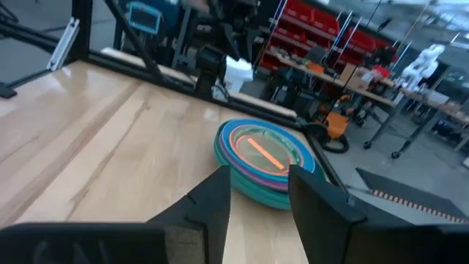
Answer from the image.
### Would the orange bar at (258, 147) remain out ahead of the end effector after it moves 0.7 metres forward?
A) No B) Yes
A)

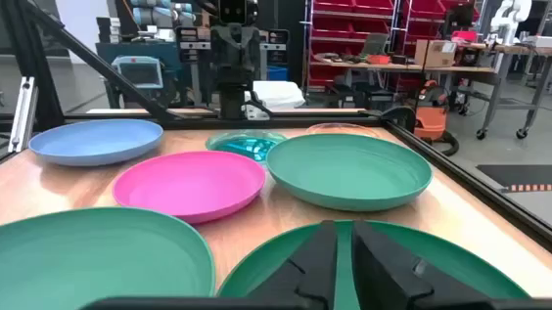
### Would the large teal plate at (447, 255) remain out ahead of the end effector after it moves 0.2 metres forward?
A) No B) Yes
A)

